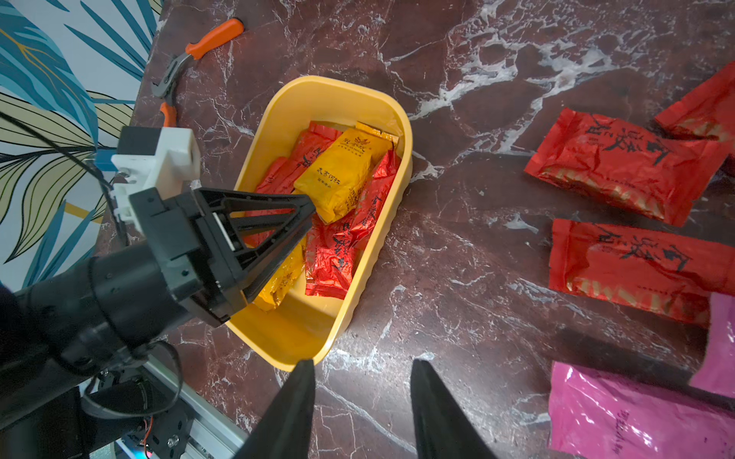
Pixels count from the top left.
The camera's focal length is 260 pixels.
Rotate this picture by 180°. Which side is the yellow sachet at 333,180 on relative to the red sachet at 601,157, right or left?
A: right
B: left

A

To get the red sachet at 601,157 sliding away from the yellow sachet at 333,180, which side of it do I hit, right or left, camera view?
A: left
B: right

A

